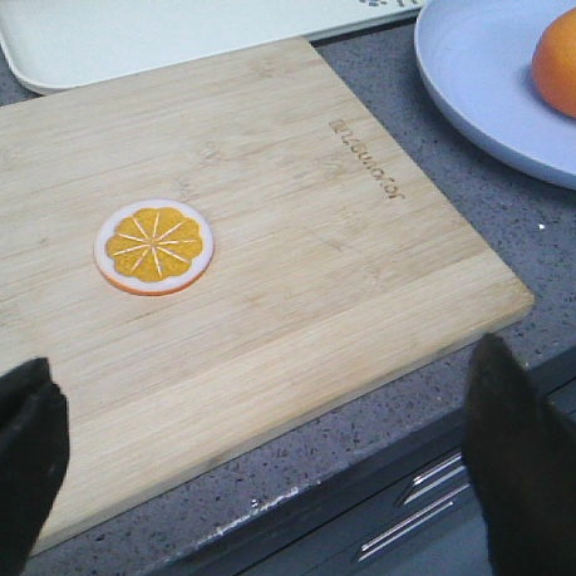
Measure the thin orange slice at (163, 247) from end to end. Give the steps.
Actual size ≈ 5.6 cm
Edges: (94, 247), (212, 247)
Apparent size = 212 − 94 = 118 px
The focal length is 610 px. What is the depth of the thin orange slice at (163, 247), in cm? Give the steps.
Depth = focal length × actual size / apparent size = 610 × 5.6 / 118 = 28.9 cm
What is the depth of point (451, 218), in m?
0.329
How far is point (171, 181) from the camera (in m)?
0.332
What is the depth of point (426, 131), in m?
0.395
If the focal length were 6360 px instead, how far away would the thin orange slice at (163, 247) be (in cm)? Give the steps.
Depth = focal length × actual size / apparent size = 6360 × 5.6 / 118 = 301.8 cm
